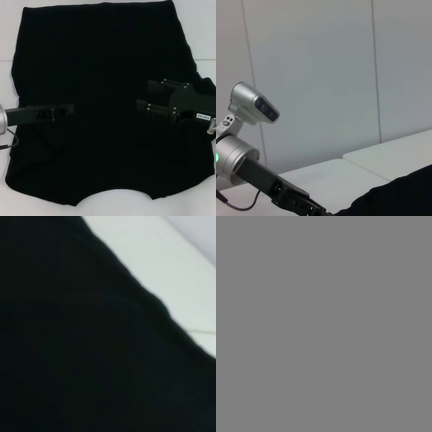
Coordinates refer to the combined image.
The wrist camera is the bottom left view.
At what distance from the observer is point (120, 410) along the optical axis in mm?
354

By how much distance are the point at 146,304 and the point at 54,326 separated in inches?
7.36

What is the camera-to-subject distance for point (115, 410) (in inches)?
13.76

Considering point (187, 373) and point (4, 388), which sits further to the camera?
point (187, 373)

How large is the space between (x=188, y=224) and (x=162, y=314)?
530 millimetres

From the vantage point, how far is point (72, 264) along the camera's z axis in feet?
1.74

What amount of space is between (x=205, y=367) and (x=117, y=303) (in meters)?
0.13

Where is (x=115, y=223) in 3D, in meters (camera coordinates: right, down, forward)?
(0.014, -0.188, 0.800)

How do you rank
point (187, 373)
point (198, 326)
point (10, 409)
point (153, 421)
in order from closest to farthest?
point (10, 409)
point (153, 421)
point (187, 373)
point (198, 326)

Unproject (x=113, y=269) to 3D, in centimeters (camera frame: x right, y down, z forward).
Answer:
(0.8, -7.5, 58.7)

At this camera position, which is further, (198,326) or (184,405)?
(198,326)

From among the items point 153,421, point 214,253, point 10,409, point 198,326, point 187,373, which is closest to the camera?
point 10,409

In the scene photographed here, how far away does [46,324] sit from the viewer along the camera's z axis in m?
0.39

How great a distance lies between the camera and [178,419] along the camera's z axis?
390 mm

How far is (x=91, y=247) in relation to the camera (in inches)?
23.87

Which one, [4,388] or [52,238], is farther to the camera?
[52,238]

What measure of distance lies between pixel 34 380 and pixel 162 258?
523 mm

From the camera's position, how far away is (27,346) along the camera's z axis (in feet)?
1.16

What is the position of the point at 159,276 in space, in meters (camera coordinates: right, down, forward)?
(0.084, -0.077, 0.700)

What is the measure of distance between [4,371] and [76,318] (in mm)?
133

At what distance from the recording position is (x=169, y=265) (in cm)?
78.3

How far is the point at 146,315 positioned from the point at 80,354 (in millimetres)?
165

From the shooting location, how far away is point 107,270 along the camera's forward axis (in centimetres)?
57.1
